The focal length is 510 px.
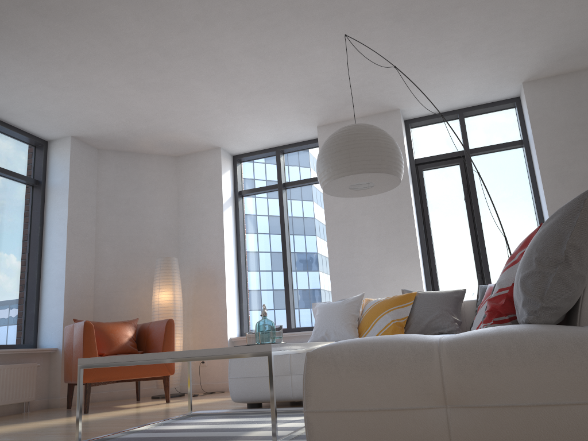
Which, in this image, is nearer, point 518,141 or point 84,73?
point 84,73

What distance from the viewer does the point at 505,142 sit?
5753 mm

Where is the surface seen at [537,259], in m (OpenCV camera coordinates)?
(0.82, 0.13, 1.72)

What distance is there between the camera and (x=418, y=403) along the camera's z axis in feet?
4.61

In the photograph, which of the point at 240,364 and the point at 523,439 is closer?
the point at 523,439

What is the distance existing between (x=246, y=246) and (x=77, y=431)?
4.19 m

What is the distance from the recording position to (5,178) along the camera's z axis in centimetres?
555

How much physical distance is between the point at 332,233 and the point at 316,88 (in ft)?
5.33

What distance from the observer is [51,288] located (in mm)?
5560

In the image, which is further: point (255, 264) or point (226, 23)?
point (255, 264)

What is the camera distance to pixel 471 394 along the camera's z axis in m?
1.37

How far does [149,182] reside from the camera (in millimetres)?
6516

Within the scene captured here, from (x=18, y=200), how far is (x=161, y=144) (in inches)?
68.3

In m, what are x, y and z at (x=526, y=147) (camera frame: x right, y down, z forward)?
(2.56, -0.80, 5.61)

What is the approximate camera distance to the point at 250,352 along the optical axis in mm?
2338

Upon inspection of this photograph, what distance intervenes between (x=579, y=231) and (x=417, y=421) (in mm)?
827

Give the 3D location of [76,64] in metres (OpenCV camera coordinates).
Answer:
(-1.93, -1.39, 4.52)

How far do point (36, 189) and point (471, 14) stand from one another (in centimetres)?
492

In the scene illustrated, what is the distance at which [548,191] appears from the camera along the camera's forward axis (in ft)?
16.8

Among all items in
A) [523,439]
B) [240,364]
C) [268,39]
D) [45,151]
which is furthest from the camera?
[45,151]

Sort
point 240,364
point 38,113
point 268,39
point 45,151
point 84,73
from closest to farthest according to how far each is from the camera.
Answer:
point 240,364 < point 268,39 < point 84,73 < point 38,113 < point 45,151

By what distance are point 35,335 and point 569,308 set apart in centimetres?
535

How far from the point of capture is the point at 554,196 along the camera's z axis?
5092 mm
